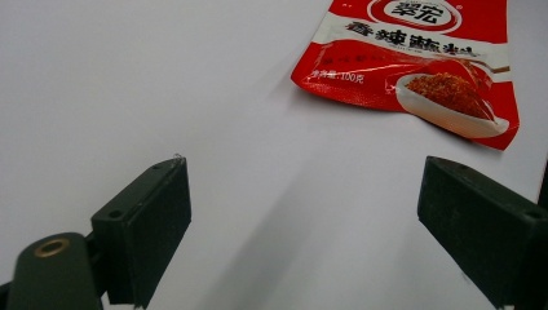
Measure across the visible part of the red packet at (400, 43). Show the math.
Physical span ≈ 15.7 cm
Opposite edges: (321, 20), (510, 77)
Apparent span = sqrt((510 - 321)^2 + (77 - 20)^2) = 197 px
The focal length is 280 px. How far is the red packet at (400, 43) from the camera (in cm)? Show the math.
Depth = focal length * physical span / apparent span = 280 * 15.7 / 197 = 22.3 cm
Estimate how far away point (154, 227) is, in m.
0.07
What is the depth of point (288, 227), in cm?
15.8
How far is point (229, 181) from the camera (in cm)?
17.4
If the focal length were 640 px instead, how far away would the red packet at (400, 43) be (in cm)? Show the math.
Depth = focal length * physical span / apparent span = 640 * 15.7 / 197 = 51.0 cm
